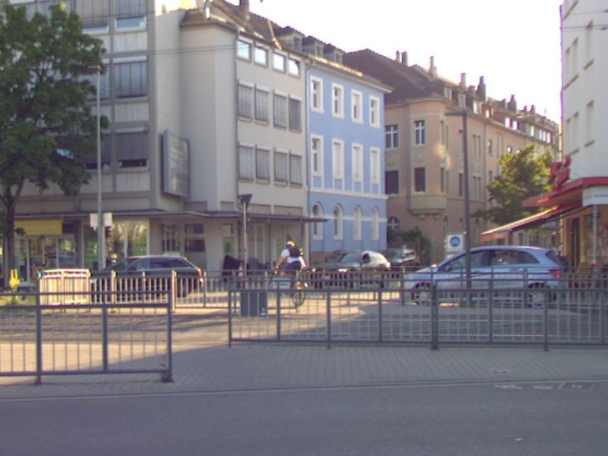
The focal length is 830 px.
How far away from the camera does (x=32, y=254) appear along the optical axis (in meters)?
39.9

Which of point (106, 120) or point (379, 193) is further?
point (379, 193)

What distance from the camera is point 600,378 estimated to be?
9173 millimetres

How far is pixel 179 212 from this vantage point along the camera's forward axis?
40455mm

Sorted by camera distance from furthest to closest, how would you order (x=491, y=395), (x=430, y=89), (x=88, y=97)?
(x=430, y=89) → (x=88, y=97) → (x=491, y=395)

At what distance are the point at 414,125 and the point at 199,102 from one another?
2929 centimetres

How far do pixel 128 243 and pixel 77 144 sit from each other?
6.33 m

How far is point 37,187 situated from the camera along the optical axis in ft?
102

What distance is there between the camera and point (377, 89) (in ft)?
188

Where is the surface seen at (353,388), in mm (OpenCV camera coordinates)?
(459, 1542, 8324)

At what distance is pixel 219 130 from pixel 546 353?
32.0 m

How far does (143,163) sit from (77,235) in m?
4.35

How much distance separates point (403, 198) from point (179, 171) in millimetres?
30122

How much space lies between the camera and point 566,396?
8041mm

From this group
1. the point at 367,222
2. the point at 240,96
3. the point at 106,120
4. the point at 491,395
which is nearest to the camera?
the point at 491,395

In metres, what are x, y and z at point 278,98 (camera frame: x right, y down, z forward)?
(-1.55, -6.91, 46.33)

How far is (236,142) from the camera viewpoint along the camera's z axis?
4261 cm

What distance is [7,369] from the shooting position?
323 inches

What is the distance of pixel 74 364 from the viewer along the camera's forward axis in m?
8.42

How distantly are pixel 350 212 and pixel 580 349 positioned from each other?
42.8m

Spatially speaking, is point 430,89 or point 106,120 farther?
point 430,89

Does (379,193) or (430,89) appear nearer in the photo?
(379,193)

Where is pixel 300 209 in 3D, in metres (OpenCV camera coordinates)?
(-0.33, -1.01, 48.44)
